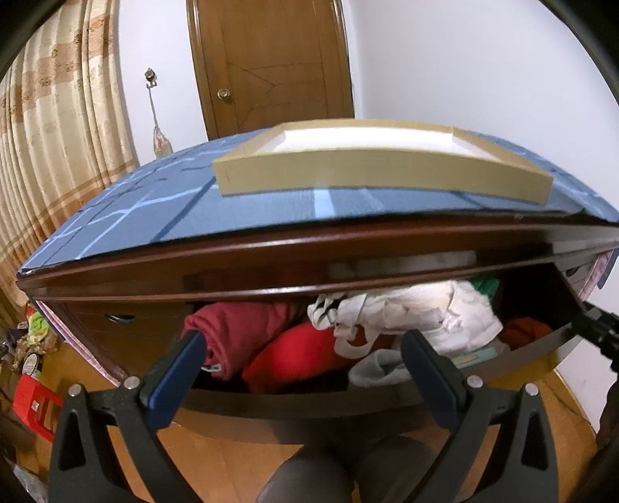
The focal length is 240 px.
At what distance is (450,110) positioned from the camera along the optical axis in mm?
641

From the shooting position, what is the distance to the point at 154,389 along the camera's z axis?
0.063m

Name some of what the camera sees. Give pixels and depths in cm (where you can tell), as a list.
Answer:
- shallow cardboard tray (248,174): 15.9 cm
- grey cloth (379,368)
- dark wooden drawer (387,406)
- red stool (35,402)

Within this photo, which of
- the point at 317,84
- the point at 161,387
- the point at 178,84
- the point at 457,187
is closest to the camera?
the point at 161,387

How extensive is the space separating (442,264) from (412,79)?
110.5 centimetres

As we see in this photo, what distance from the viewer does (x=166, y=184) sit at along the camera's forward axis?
0.811 ft

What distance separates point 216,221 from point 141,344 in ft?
0.964

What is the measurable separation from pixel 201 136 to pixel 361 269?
126.7 centimetres

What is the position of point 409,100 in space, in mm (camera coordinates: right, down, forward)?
(501, -771, 828)

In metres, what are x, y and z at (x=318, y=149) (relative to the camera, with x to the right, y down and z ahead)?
(0.011, -0.075, 0.142)

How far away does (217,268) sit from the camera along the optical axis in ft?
0.430

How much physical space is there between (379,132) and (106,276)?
38.7 centimetres

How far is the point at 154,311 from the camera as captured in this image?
0.760 ft

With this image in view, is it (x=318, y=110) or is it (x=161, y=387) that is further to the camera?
(x=318, y=110)

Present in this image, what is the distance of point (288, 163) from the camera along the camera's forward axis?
0.151 metres

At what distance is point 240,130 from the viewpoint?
43.37 inches

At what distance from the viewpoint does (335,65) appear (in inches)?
39.58

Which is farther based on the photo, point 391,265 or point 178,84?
point 178,84
